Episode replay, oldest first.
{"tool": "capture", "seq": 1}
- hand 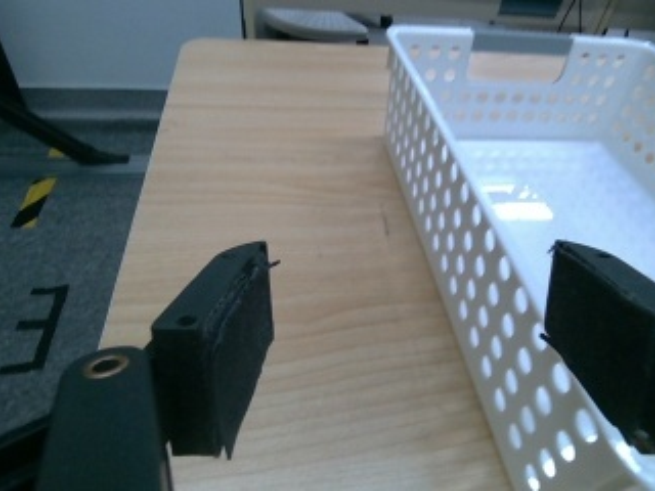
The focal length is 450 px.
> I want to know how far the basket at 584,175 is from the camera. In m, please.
0.328 m
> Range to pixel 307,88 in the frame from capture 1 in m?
0.400 m
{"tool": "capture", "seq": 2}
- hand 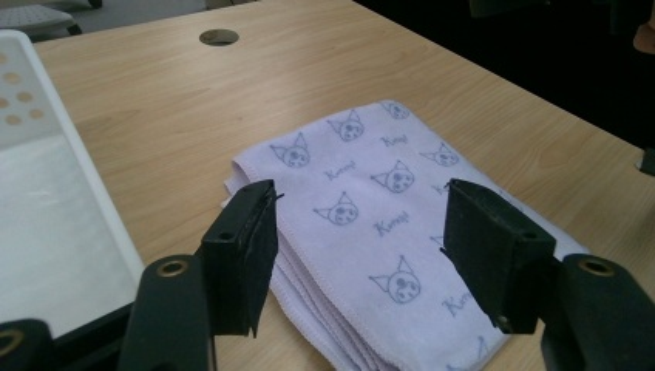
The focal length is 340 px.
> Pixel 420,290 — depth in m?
0.193 m
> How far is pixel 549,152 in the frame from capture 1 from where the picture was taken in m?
0.348 m
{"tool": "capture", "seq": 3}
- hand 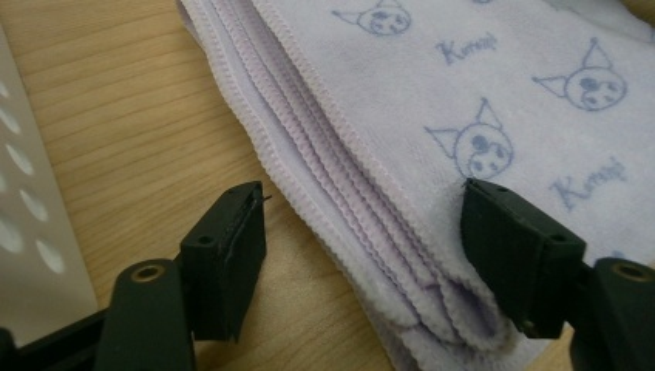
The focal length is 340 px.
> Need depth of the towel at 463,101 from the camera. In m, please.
0.099 m
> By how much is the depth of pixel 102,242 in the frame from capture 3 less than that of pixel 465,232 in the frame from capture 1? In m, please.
0.093 m
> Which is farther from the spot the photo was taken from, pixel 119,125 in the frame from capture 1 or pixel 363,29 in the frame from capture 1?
pixel 363,29 in the frame from capture 1
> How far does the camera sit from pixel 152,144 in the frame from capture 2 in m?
0.288 m
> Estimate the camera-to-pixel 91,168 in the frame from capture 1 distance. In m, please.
1.286 m
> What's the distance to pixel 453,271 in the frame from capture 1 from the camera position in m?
0.215 m
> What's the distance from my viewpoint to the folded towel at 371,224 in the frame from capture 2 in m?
0.217 m
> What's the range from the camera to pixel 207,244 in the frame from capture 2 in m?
0.068 m
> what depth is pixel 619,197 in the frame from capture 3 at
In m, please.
0.093 m
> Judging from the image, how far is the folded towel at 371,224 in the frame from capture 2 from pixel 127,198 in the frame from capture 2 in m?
0.180 m
